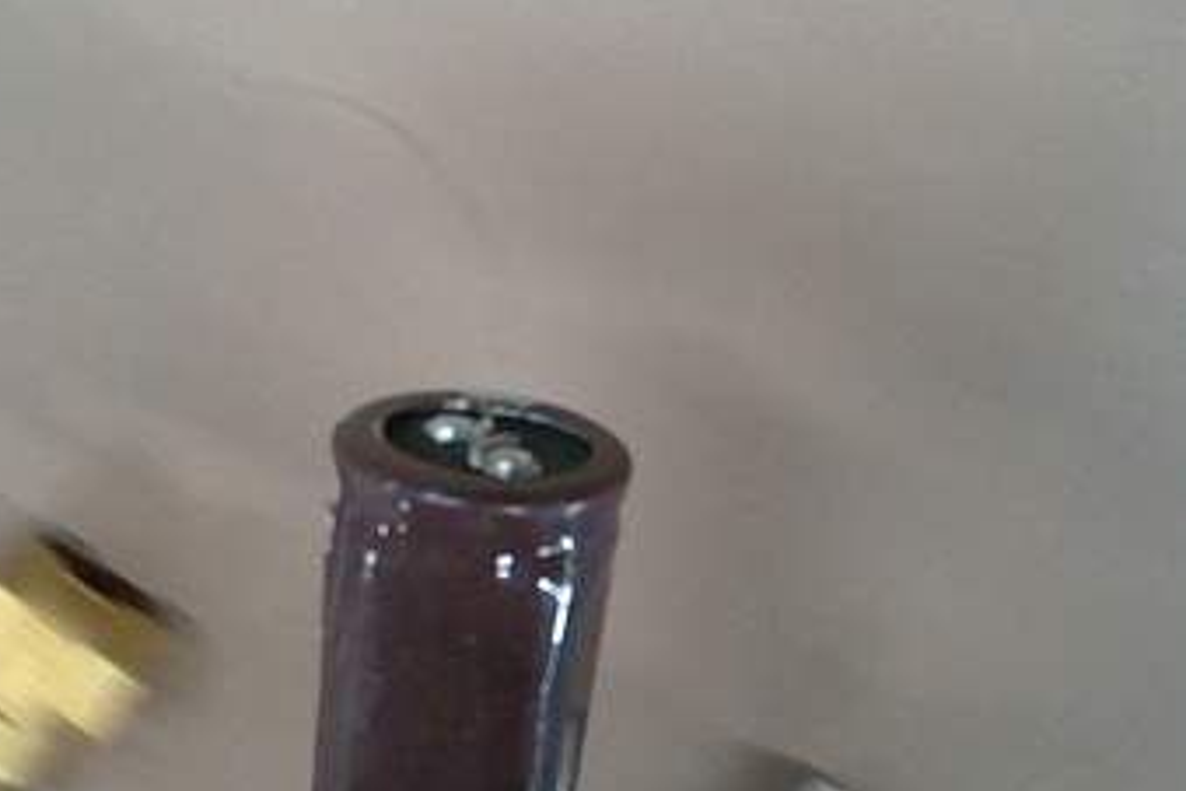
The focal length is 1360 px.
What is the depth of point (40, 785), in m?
0.280
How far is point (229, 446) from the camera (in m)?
0.249
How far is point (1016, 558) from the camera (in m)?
0.239
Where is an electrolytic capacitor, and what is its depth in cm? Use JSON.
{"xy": [456, 698], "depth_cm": 13.5}
